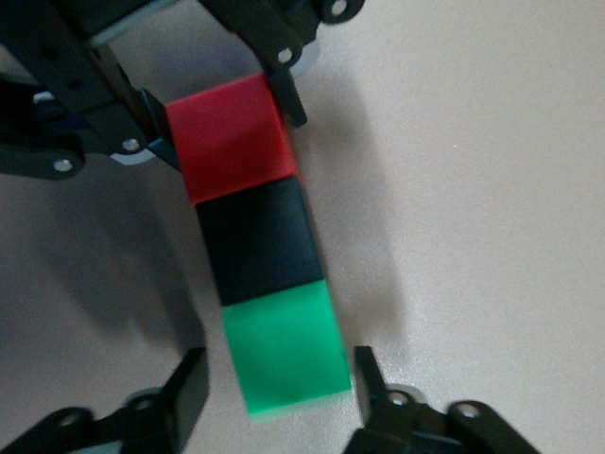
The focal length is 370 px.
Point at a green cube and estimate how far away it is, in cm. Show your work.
Position in the image: (288, 355)
Edges: (271, 294), (302, 402)
Apparent span = √((302 − 271)² + (402 − 294)²) = 112 px
Physical span ≈ 3.7 cm
Depth = focal length × physical span / apparent span = 370 × 3.7 / 112 = 12.2 cm
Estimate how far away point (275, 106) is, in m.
0.122
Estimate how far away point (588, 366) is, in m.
0.157
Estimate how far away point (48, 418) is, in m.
0.101
